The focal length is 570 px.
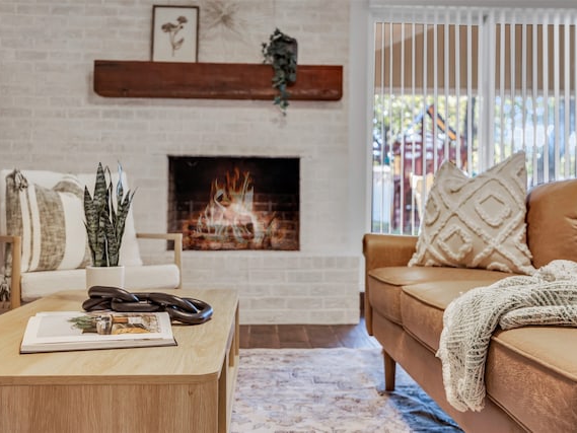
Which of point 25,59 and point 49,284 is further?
point 25,59

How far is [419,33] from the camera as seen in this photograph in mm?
4420

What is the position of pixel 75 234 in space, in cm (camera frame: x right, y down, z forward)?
(-113, 10, 303)

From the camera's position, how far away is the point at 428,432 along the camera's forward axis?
179cm

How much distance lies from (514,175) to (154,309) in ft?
5.62

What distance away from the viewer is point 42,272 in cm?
281

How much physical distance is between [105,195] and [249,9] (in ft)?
8.32

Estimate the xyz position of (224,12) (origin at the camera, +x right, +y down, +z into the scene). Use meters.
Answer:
(-0.47, -1.49, 4.15)

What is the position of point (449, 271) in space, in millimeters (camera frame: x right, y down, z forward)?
(647, 220, 2271)

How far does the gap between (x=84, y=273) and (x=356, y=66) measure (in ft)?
8.33

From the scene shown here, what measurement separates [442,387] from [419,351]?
222 mm

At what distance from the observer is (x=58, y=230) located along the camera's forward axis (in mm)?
2966

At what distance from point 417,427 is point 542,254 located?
0.92 m

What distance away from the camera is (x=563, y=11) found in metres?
4.46

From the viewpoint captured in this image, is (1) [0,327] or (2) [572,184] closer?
(1) [0,327]

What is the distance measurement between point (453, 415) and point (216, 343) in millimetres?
672

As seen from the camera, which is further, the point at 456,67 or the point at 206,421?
the point at 456,67

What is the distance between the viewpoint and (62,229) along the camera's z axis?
2.98 m

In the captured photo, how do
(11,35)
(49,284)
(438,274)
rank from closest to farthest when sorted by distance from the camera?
1. (438,274)
2. (49,284)
3. (11,35)

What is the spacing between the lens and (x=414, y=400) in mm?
2107

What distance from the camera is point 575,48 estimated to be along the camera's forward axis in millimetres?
4509

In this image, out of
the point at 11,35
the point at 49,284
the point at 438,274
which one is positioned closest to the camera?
the point at 438,274

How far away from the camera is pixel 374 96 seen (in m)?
4.48
